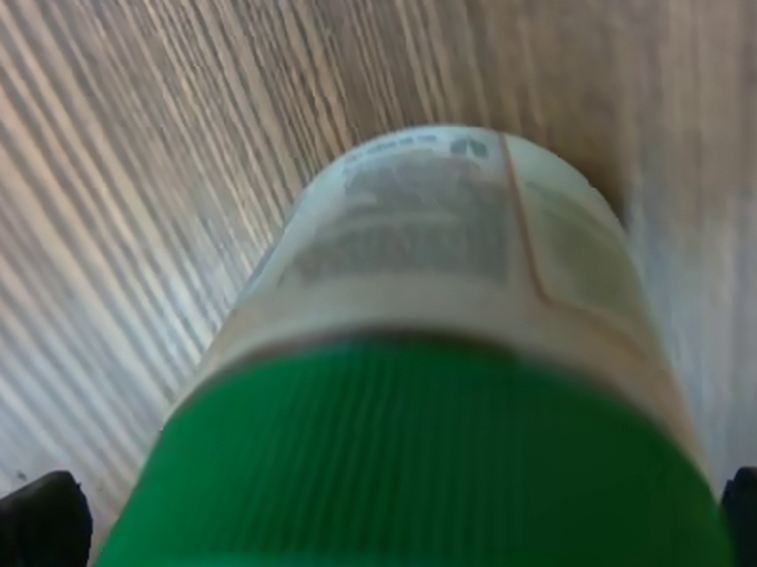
Give the two-axis move, ignoring depth, that centers the gripper on the white printed label near [433, 256]. Use m. Answer in a sentence. Jog 0.004 meters right and 0.043 meters up.
